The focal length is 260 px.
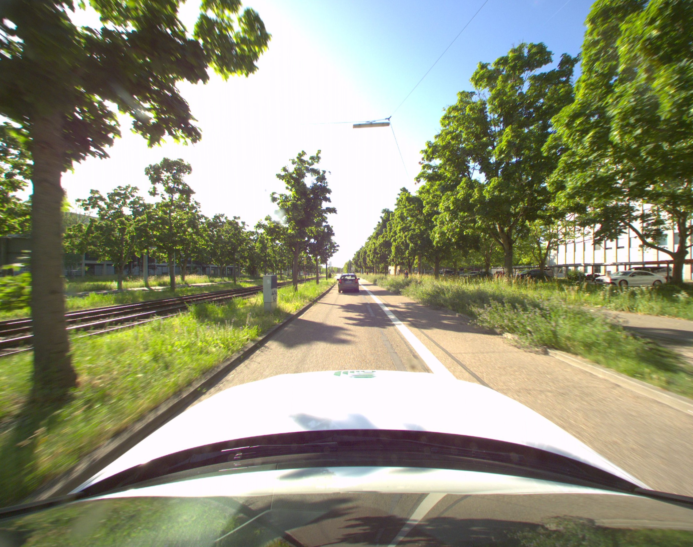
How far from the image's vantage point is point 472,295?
8.87 metres

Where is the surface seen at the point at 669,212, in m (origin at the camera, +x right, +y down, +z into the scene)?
(21.36, -3.97, 17.43)

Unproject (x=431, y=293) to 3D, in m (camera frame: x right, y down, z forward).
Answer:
(3.71, 0.98, 11.96)

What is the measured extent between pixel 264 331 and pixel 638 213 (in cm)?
1260

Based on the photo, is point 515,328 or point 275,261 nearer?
point 515,328

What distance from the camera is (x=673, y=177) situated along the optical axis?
26.9 ft

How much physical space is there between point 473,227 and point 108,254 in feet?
127

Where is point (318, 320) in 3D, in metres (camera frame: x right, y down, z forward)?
(-1.08, 1.59, 8.54)

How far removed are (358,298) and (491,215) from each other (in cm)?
920

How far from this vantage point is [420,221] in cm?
2980

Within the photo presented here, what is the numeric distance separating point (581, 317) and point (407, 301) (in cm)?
839

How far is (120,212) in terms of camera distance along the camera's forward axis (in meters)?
30.7

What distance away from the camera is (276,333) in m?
6.70

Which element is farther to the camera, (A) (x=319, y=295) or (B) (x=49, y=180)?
(A) (x=319, y=295)

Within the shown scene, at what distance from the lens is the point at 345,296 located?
16957mm

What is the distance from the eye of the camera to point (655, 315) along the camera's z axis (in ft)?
25.0

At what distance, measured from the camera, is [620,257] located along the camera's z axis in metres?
47.0

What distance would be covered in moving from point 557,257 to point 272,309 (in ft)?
228

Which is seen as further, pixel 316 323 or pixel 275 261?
pixel 275 261

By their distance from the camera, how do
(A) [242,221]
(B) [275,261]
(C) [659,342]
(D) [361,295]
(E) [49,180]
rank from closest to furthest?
1. (E) [49,180]
2. (C) [659,342]
3. (D) [361,295]
4. (A) [242,221]
5. (B) [275,261]

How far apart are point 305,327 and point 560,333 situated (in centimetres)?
587

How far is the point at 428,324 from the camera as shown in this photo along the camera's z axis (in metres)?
7.46

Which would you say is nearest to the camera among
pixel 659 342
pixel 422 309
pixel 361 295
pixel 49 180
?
pixel 49 180
